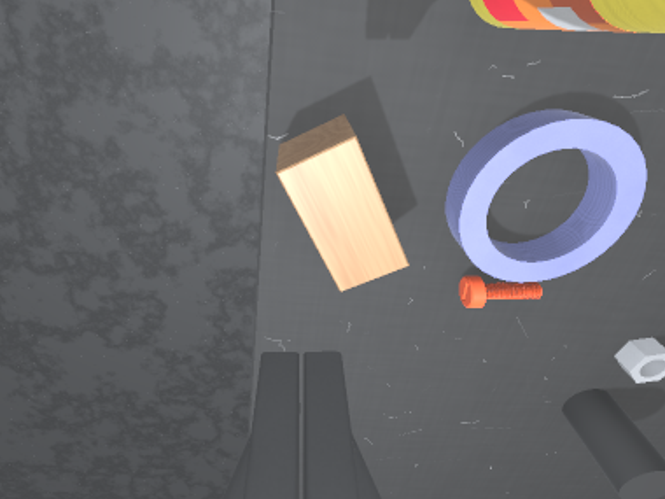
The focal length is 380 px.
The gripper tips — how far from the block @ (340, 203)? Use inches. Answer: Roughly 4.6in
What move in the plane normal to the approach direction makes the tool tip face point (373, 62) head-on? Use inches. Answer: Right by 1.6in, up by 2.5in
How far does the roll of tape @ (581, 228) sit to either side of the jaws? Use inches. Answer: Right by 7.2in
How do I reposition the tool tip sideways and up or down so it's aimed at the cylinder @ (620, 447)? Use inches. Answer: Right by 10.0in, down by 8.6in
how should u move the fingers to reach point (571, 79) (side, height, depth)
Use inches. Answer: Right by 6.1in, up by 2.1in, forward by 6.4in
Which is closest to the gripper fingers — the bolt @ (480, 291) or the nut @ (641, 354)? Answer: The bolt
